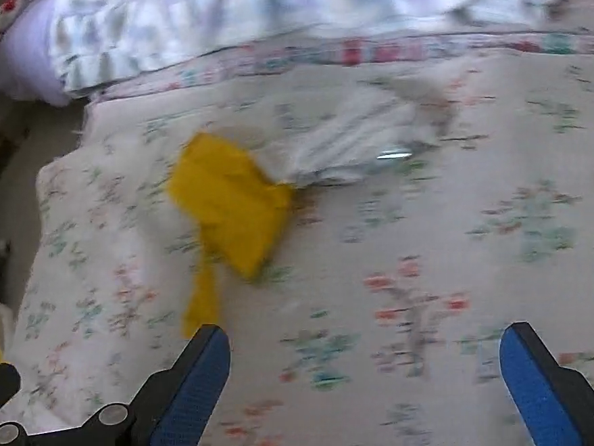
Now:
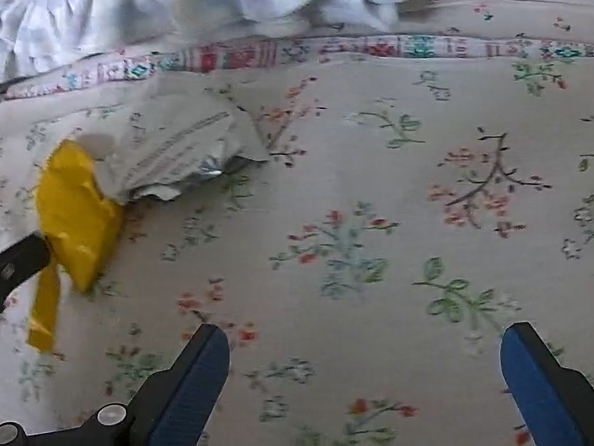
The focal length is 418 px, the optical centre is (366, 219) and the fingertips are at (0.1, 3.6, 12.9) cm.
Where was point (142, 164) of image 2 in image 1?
[317, 148]
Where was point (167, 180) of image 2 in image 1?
[352, 163]
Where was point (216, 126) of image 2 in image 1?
[393, 112]
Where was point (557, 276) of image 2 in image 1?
out of view
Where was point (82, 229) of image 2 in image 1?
[244, 216]
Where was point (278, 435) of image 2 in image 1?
[495, 395]
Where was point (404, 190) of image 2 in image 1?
[576, 169]
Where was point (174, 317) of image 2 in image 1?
[365, 296]
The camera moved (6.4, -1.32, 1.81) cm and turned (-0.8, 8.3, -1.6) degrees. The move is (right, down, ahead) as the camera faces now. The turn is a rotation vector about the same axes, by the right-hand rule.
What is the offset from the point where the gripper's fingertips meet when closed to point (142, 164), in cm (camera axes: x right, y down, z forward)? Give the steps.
Match in image 1: (317, 148)
Lens distortion: too large to triangulate
Estimated depth ≈ 19.8 cm
Right of the camera ≈ -11.9 cm
Down from the camera ≈ -3.0 cm
Offset = (right, down, depth) - fingertips = (-11.9, -3.0, 19.8) - (0.1, 3.6, 12.9) = (-12.0, -6.6, 6.9) cm
If I closed now, would that point be between the fingertips? no
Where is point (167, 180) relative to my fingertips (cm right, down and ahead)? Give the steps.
Match in image 1: (352, 163)
Lens distortion: too large to triangulate
Estimated depth ≈ 19.4 cm
Right of the camera ≈ -10.1 cm
Down from the camera ≈ -2.0 cm
Offset = (right, down, depth) - fingertips = (-10.1, -2.0, 19.4) - (0.1, 3.6, 12.9) = (-10.2, -5.6, 6.5) cm
If I closed now, would that point be between the fingertips? no
